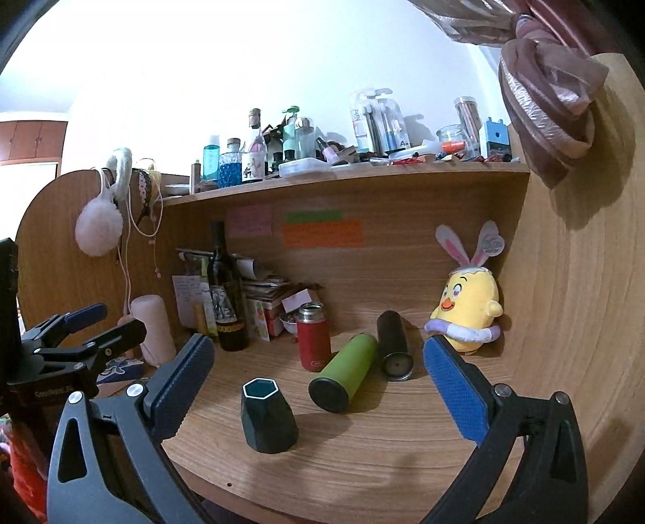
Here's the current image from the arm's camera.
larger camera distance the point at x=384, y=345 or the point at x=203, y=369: the point at x=384, y=345
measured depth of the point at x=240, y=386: 401 millimetres
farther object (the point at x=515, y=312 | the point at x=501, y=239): the point at x=501, y=239
